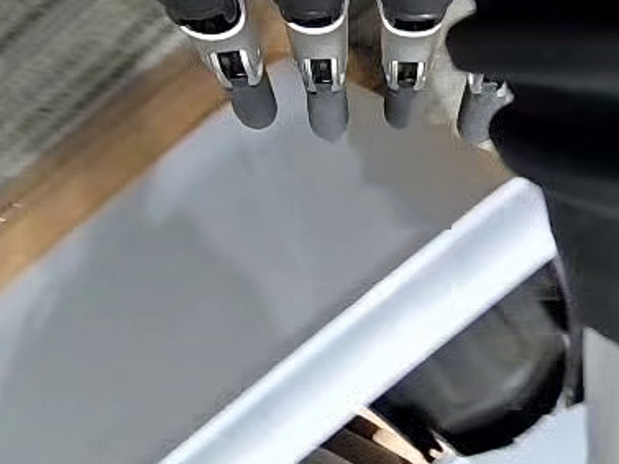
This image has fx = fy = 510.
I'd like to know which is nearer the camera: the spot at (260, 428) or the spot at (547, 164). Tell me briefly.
It looks like the spot at (547, 164) is nearer.

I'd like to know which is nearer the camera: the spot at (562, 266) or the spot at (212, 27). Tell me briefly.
It looks like the spot at (562, 266) is nearer.

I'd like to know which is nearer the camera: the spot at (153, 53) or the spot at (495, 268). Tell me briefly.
It looks like the spot at (495, 268) is nearer.

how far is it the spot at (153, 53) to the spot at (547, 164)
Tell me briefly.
Straight line: 47.2 centimetres.

